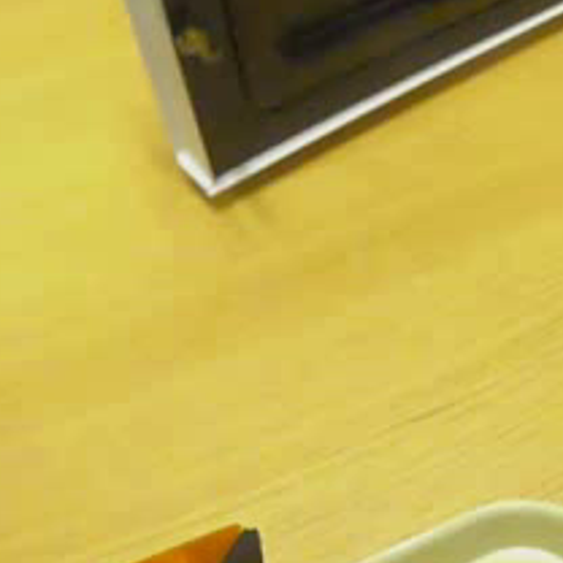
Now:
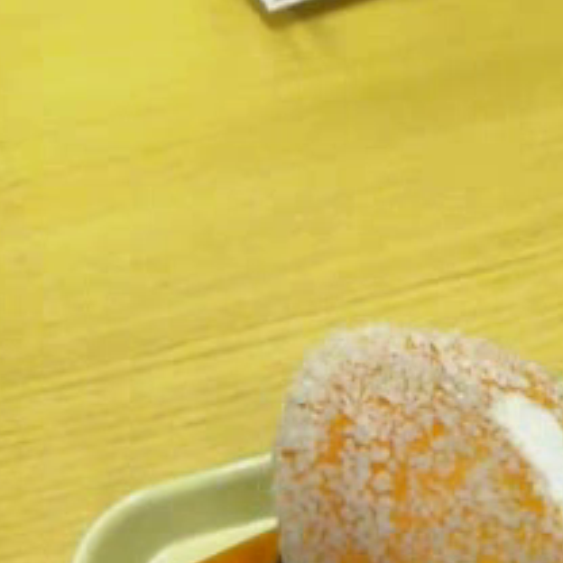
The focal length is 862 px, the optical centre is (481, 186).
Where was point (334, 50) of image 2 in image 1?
[275, 223]
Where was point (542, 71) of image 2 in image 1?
[465, 211]
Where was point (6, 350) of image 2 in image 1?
[41, 534]
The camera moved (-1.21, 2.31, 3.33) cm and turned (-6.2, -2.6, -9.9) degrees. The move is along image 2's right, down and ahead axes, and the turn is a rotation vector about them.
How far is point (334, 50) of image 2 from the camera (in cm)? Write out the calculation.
In image 1: (275, 223)
Lens distortion: too large to triangulate
Depth by eye ≈ 33.4 cm
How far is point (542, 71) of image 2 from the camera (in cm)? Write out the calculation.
In image 1: (465, 211)
Lens distortion: too large to triangulate
Depth by eye ≈ 32.9 cm
